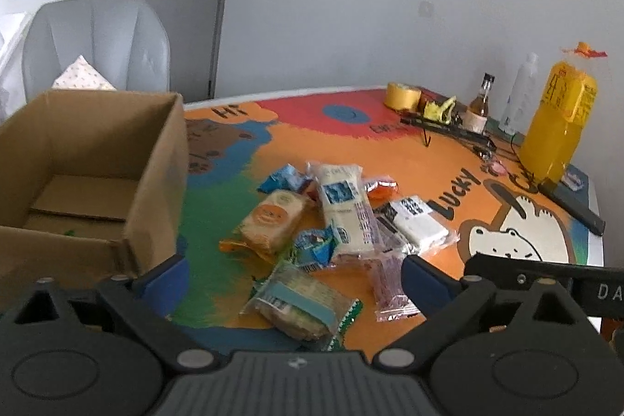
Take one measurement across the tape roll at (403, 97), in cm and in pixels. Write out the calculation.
Real size ≈ 7.8 cm
Opposite edges: (385, 95), (419, 102)
Size in the image = √((419 - 385)² + (102 - 95)²) = 35 px
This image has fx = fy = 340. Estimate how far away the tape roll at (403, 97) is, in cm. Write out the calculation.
Depth = focal length × real size / size in the image = 340 × 7.8 / 35 = 75.8 cm
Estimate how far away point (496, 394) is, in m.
0.043
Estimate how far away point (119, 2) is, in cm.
88.3
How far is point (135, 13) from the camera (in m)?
0.906
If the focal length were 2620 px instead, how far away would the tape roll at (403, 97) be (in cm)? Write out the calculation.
Depth = focal length × real size / size in the image = 2620 × 7.8 / 35 = 583.9 cm
